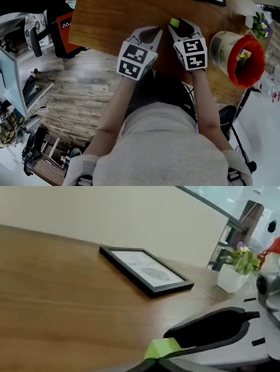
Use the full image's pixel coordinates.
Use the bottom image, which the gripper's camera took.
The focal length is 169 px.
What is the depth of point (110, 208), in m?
0.548
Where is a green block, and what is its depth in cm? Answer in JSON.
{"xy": [160, 349], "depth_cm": 16.3}
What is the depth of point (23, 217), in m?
0.390
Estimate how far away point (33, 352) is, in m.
0.135
